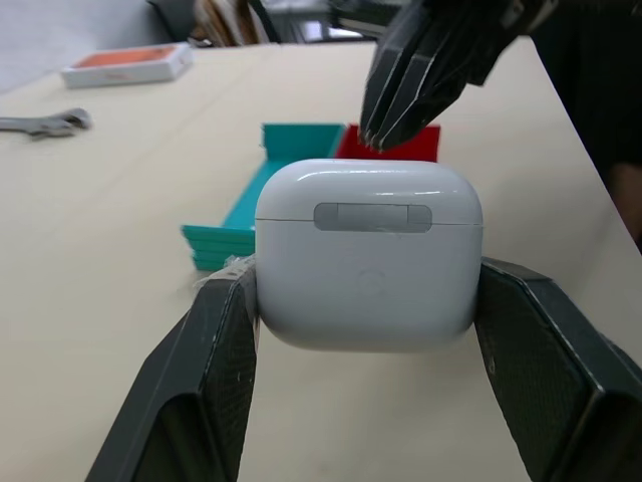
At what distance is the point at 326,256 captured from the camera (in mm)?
86

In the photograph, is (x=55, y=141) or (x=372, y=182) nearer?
(x=372, y=182)

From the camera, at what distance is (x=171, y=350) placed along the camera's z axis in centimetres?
6.3

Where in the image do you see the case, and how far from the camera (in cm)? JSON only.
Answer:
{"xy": [367, 262], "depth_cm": 8.6}

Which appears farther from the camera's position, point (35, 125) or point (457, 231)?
point (35, 125)

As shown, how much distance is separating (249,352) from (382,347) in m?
0.030

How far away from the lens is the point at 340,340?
9.0cm

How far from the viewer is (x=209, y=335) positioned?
0.065 metres

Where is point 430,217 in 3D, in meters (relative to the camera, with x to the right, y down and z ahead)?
(0.025, -0.006, 0.084)

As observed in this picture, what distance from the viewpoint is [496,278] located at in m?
0.084

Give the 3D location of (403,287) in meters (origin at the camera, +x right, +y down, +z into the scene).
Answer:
(0.019, 0.010, 0.086)

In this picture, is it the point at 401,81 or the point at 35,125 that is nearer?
the point at 401,81

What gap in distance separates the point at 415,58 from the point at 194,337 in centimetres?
9.2

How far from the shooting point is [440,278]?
85 millimetres

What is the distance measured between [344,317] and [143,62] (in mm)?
691

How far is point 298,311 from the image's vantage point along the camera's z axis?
8.8cm

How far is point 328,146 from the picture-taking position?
1.112 ft

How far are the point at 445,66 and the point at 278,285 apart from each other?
7.9cm
